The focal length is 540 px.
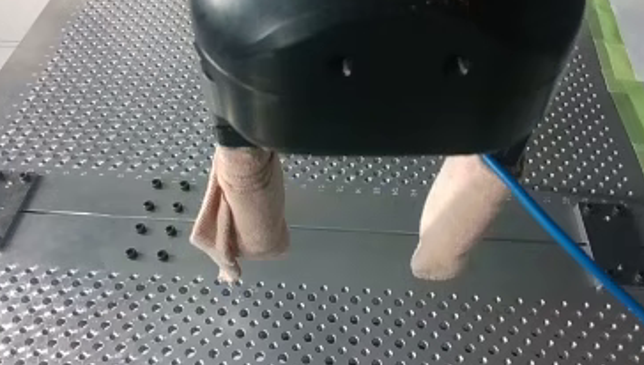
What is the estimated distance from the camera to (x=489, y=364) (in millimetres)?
451

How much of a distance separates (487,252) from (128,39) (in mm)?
556

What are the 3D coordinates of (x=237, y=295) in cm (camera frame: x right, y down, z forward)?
(-7.8, 10.4, 49.4)

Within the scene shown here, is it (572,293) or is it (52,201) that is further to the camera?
(52,201)

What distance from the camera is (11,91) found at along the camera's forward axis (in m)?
0.68

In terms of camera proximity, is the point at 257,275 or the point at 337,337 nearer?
the point at 337,337

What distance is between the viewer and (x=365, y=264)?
0.52 metres

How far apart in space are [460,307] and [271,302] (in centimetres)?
17.3

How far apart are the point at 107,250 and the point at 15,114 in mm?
253

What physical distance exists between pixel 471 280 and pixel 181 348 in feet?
0.89

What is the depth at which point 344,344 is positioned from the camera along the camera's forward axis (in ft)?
1.51

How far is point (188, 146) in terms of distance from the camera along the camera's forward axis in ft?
2.04

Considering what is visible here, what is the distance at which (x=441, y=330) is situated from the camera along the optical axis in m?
0.47

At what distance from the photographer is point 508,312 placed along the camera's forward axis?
482 millimetres

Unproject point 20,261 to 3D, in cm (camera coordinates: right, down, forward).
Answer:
(-28.9, 7.6, 51.7)

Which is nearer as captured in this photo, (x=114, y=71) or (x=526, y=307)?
(x=526, y=307)

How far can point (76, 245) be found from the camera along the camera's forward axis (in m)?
0.53
